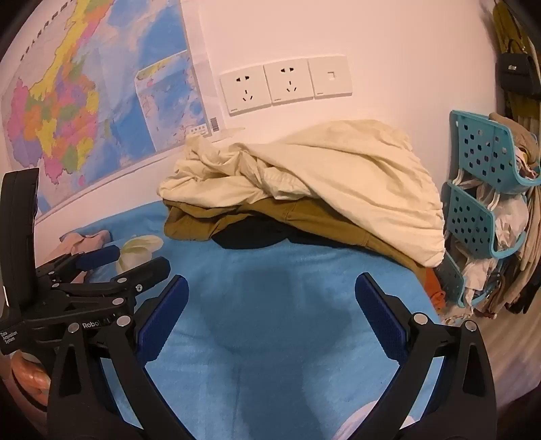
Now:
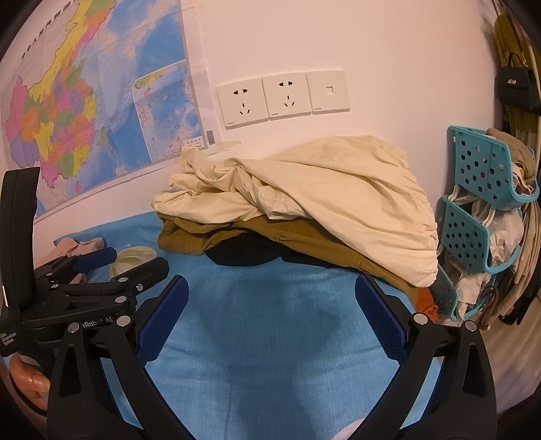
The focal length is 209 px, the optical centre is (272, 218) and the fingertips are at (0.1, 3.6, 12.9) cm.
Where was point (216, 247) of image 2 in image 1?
[222, 232]
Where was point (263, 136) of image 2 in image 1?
[267, 121]
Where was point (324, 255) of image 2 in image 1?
[331, 233]
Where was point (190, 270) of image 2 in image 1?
[196, 257]
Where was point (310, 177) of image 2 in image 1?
[315, 157]
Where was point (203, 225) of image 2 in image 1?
[209, 209]
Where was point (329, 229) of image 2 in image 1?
[336, 207]
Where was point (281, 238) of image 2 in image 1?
[288, 218]
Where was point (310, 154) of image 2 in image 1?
[315, 137]
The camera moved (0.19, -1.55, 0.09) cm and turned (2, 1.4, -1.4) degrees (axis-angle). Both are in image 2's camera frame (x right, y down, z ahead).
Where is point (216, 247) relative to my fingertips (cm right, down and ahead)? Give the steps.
Match in image 1: (222, 232)
Lens distortion: small
Without the rotation = (222, 232) rotated by (-2, -1.4, 1.4) degrees = (216, 238)
Parallax in y = 238 - 247 = -9 px, too small to triangulate
Depth ≈ 30.8 cm
Right of the camera ≈ -8.5 cm
Down from the camera ≈ 4.5 cm
Offset = (right, down, depth) - fingertips = (-8.5, 4.5, 30.8) - (0.1, 3.6, 12.9) = (-8.6, 0.9, 17.9) cm
Between the fingers? no
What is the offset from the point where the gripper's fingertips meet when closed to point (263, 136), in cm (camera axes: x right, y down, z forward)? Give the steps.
Match in image 1: (267, 121)
Lens distortion: small
Without the rotation = (267, 121) rotated by (-2, -1.4, 1.4) degrees = (264, 130)
Parallax in y = 130 - 136 = -6 px, too small to triangulate
Depth ≈ 32.3 cm
Right of the camera ≈ -1.4 cm
Down from the camera ≈ -13.3 cm
Offset = (right, down, depth) - fingertips = (-1.4, -13.3, 32.3) - (0.1, 3.6, 12.9) = (-1.5, -16.9, 19.4) cm
Between the fingers? no
